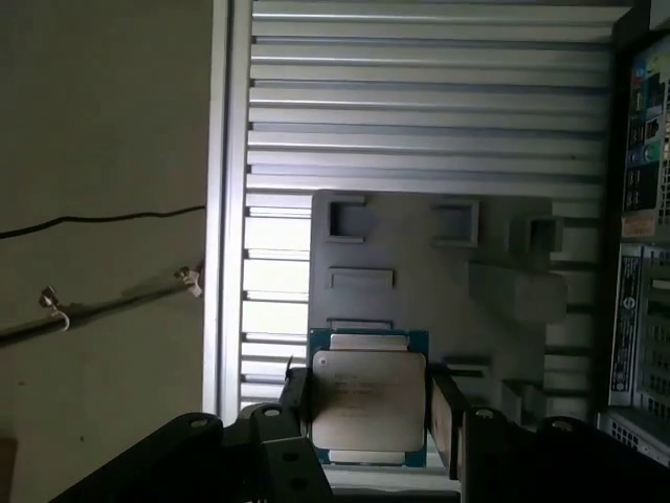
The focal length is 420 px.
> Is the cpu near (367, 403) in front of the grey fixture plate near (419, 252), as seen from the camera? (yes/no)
Yes.
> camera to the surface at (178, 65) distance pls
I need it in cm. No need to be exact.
It's 120 cm away.
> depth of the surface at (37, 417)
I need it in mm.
1266 mm from the camera.
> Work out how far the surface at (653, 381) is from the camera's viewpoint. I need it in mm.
The depth is 336 mm.
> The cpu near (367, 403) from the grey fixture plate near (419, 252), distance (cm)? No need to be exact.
It's about 24 cm.
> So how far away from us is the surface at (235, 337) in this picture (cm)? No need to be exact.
Maybe 39 cm.
